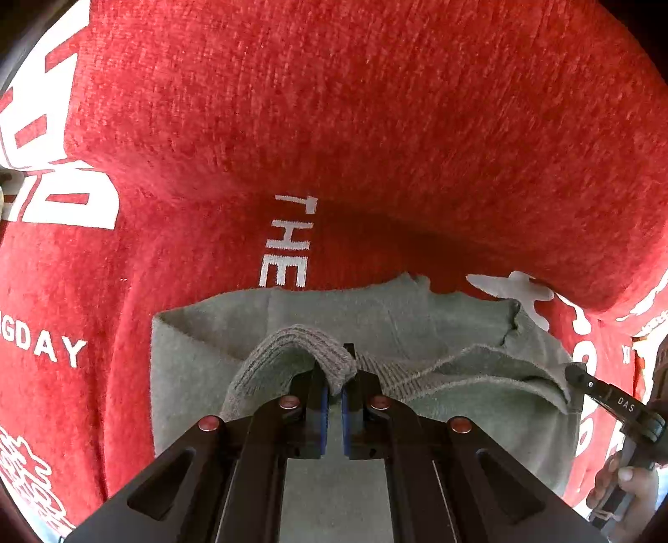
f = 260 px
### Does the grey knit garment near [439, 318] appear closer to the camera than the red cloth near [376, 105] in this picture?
No.

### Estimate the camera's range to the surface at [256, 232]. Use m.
Around 0.189m.

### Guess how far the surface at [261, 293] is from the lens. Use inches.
Around 6.5in.

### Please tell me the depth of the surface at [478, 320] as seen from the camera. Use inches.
Around 7.7in.

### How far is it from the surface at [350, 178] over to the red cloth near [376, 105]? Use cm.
Around 4.4cm.

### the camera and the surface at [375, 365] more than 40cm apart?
No.

